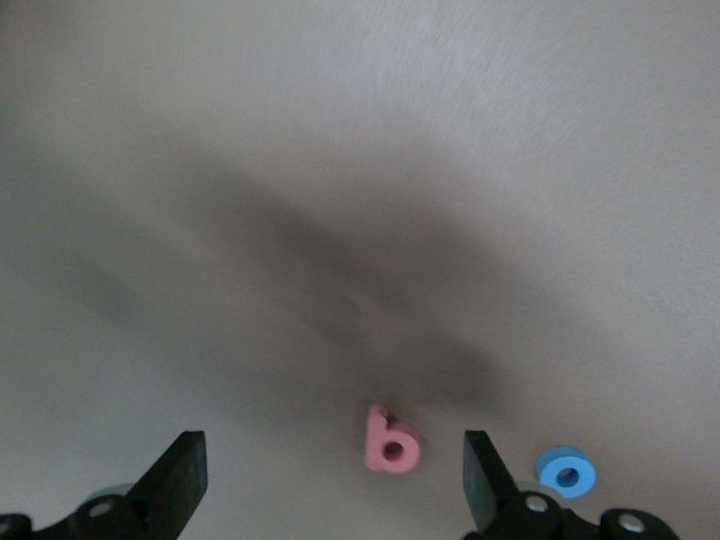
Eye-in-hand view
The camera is 17.6 centimeters above the tabletop.
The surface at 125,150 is 0.0 centimeters above the tabletop.
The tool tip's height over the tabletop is 4.1 centimeters.
